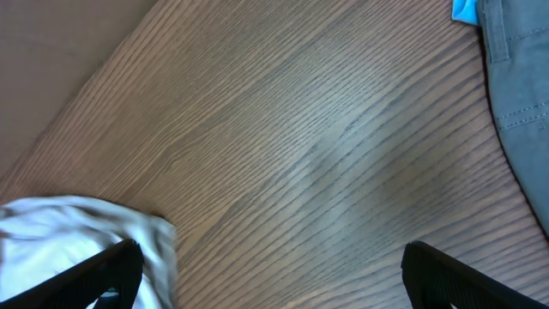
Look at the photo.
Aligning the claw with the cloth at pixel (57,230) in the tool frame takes 30.0 centimeters to the left and 18.6 centimeters down.
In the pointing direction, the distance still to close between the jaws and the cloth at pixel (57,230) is 23.0 centimeters.
